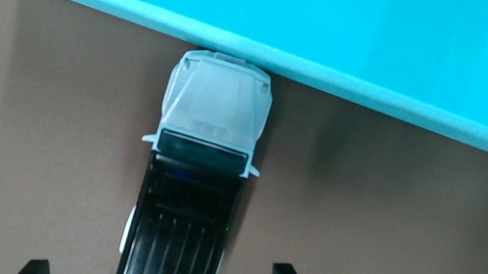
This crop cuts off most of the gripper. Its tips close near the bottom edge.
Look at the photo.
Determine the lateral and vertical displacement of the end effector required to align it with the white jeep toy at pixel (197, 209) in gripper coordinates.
0.6 inches to the right; 1.0 inches up
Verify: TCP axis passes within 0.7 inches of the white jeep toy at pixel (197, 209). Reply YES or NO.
NO
